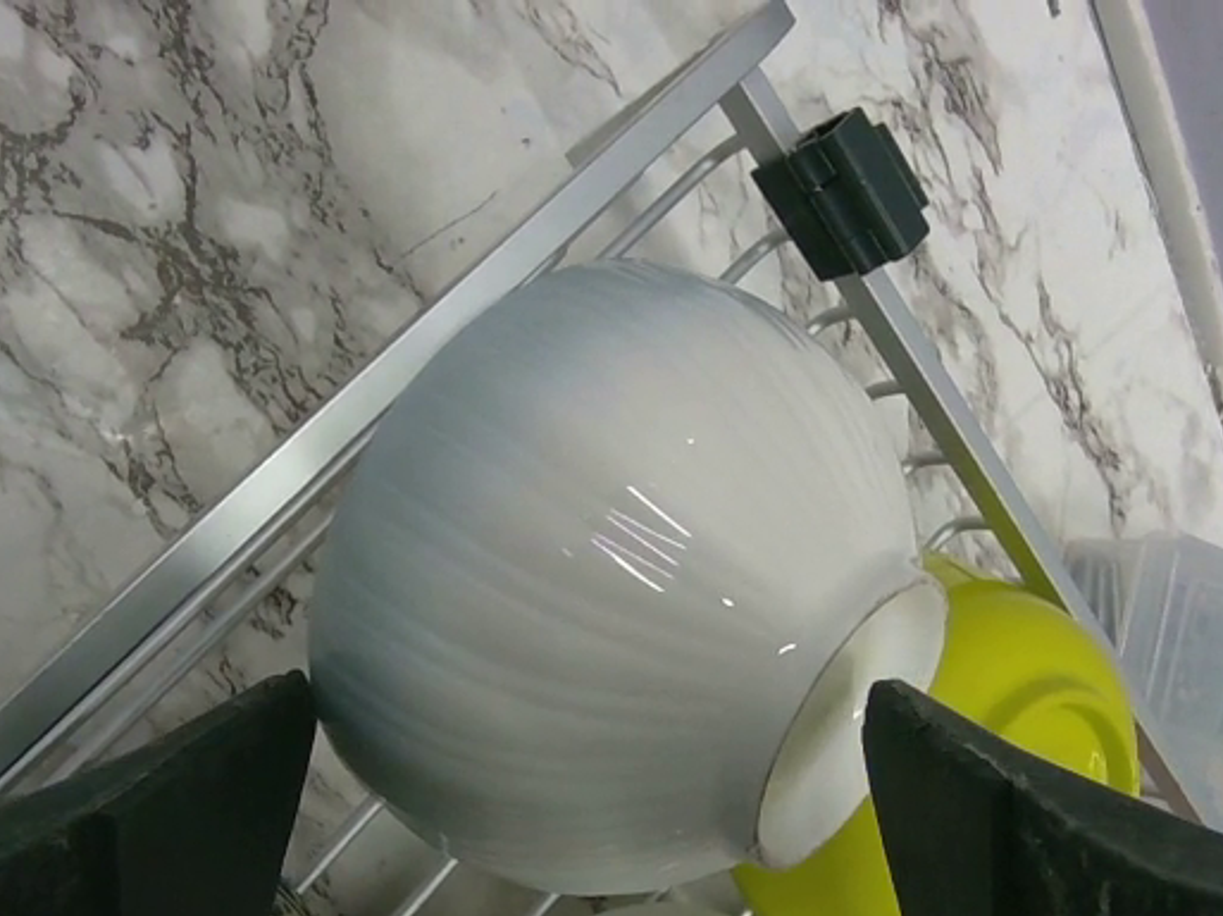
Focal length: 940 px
Q1. How wide is the white bowl at 623,583, so I know how far to open the claw (m)? Roughly is fine. Answer in JSON.
A1. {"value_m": 0.08}

Q2. closest to cam between the white bowl at 623,583 and the lime-yellow bowl at 1026,673? Answer in JSON.
A2. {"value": "white bowl"}

